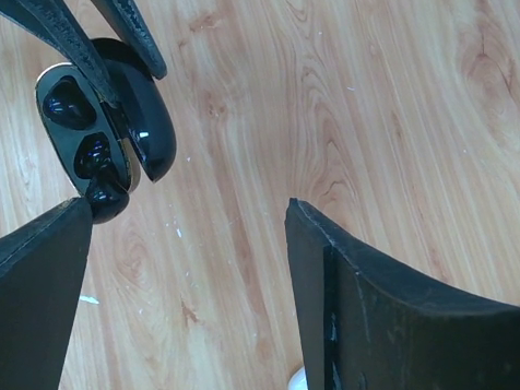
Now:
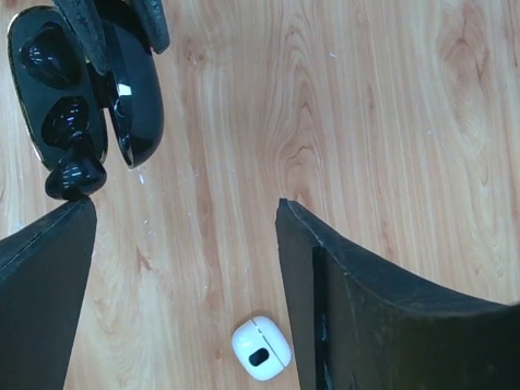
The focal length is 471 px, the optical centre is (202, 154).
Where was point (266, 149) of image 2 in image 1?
[297, 188]
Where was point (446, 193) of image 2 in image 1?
[495, 212]
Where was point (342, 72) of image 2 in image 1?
[363, 104]
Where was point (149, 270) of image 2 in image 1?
[196, 322]
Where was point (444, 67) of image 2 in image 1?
[468, 83]
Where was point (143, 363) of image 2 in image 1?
out of view
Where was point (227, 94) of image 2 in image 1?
[252, 140]
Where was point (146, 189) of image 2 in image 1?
[184, 242]
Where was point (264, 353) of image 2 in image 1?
out of view
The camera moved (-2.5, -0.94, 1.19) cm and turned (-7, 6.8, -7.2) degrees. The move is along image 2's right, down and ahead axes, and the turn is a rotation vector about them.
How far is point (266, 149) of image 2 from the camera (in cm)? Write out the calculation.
Match in image 1: (297, 188)
Lens distortion: small
With the camera's turn undone = (297, 188) rotated by (7, -6.8, 7.2) degrees = (239, 138)
Disparity in x = 239 - 266 = -27 px
Pixels from centre = 239 - 202 = 37 px
Depth = (focal length × move right - pixels from centre × move ahead) / disparity = (471 × (-2.5) - 37 × 1.19) / (-27) = (-1177.5 - 44.03) / (-27) = -1221.53 / (-27) = 45.2 cm
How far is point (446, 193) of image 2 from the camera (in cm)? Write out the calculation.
Match in image 1: (495, 212)
Lens distortion: small
With the camera's turn undone = (495, 212) rotated by (7, -6.8, 7.2) degrees = (415, 183)
Disparity in x = 415 - 446 = -31 px
Pixels from centre = 415 - 202 = 213 px
Depth = (focal length × move right - pixels from centre × move ahead) / disparity = (471 × (-2.5) - 213 × 1.19) / (-31) = (-1177.5 - 253.47) / (-31) = -1430.97 / (-31) = 46.2 cm
